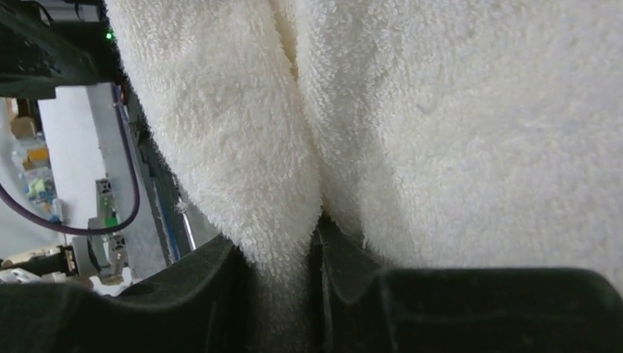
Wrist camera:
what's the real distance the point at (160, 204) to the point at (204, 58)
Reply in plain English.

~32.6 cm

distance from camera to the point at (376, 56)? Reply in plain English.

Roughly 9.3 cm.

From where this photo was taken, how far away is the point at (204, 58)? Reply in plain English.

Close to 10.4 cm.

